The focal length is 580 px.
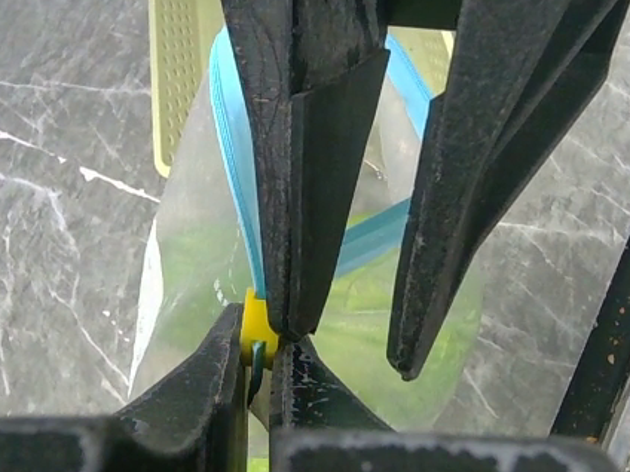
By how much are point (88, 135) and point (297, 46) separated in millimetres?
493

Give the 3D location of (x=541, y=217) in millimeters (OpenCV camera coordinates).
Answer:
(155, -13, 404)

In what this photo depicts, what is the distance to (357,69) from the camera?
117 millimetres

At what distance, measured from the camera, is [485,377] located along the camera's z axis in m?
0.372

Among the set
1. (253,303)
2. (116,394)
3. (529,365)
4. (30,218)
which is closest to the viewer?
(253,303)

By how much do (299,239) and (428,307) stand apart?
0.081 feet

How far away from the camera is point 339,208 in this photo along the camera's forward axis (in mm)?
120

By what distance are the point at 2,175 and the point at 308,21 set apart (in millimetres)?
536

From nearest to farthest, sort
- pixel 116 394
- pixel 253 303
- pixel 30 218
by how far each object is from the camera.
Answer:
pixel 253 303 → pixel 116 394 → pixel 30 218

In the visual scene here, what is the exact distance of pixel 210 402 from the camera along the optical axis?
83mm

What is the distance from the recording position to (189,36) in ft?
1.681

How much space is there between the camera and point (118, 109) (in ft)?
1.756

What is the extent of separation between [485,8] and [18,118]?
0.585 m

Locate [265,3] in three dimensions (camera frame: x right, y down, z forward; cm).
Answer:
(-0.7, -3.4, 8.6)

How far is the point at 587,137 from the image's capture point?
1.374ft

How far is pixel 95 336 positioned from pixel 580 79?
0.413m

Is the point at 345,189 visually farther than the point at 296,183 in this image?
Yes

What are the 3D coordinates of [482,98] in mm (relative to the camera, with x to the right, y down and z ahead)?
(23, -19, 82)

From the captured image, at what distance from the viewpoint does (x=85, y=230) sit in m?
0.490

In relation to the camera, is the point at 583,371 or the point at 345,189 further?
the point at 583,371

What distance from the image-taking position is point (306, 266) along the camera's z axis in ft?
0.352

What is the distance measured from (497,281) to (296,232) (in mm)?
321

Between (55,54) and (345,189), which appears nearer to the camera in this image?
(345,189)
